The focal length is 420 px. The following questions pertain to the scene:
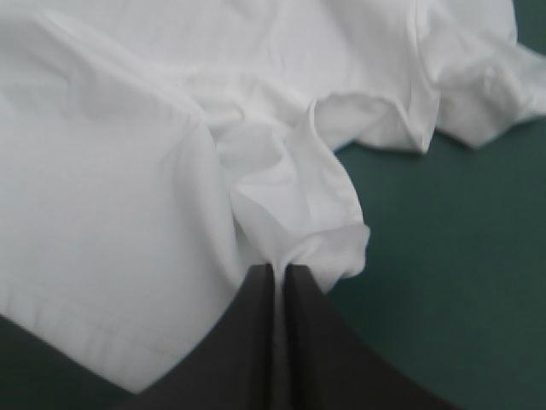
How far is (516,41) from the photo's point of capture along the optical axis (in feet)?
0.945

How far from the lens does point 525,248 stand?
26.2 centimetres

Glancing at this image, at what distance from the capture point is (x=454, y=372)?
0.256m

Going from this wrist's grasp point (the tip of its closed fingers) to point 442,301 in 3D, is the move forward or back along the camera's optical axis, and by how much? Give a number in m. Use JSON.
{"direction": "forward", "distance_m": 0.142}

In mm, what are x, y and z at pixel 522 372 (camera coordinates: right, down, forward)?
(148, 111, 251)

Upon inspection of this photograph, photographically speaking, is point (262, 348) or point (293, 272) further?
point (293, 272)

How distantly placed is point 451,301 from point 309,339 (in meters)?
0.215

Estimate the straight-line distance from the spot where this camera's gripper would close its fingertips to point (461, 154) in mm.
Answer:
206

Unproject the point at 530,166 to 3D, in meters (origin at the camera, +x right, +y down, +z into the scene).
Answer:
(0.164, -0.012, 0.271)

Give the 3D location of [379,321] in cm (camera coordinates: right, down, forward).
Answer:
(6.7, 8.6, 26.6)

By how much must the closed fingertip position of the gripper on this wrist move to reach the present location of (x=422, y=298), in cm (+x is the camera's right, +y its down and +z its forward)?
(9.3, 3.9, 14.4)

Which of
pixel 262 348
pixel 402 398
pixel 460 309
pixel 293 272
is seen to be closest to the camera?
pixel 402 398

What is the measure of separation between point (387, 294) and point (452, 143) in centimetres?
10.8

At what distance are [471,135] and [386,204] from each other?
7.0 cm

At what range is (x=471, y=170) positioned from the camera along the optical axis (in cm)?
27.6

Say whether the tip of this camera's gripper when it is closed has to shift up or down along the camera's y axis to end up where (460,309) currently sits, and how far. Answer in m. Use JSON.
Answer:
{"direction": "down", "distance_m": 0.045}

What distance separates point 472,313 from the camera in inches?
10.25

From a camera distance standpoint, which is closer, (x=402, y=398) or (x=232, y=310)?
(x=402, y=398)

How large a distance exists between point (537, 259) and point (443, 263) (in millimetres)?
55

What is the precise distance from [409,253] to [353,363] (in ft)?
0.701

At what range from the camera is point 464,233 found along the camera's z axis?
0.883ft

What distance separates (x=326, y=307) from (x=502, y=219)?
0.219 m

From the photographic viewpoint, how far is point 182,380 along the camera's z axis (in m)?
0.067

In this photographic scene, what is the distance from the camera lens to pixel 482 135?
273mm

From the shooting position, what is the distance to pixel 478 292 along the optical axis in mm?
262

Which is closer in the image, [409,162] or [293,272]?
[293,272]

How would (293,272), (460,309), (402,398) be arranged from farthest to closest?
1. (460,309)
2. (293,272)
3. (402,398)
